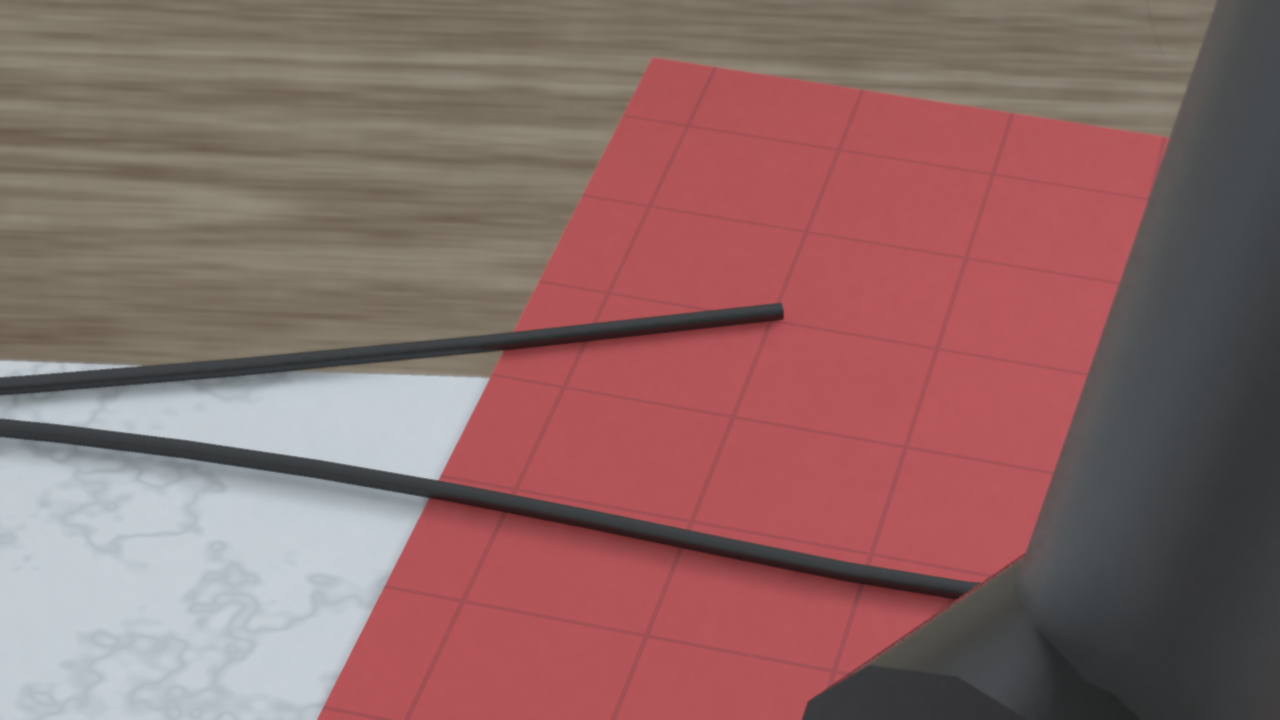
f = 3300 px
Could you estimate how far the spot at (40,289) is from the camera? Answer in a sentence.
The z-distance from the camera to the spot at (40,289) is 1.011 m.
Pick the nearer of the spot at (546,91) and the spot at (838,194). Answer in a sentence.
The nearer to the camera, of the spot at (546,91) and the spot at (838,194), is the spot at (838,194).
What's the distance from my viewpoint to the spot at (1036,597)? Answer in a sentence.
In this image, the depth of the spot at (1036,597) is roughly 0.313 m.
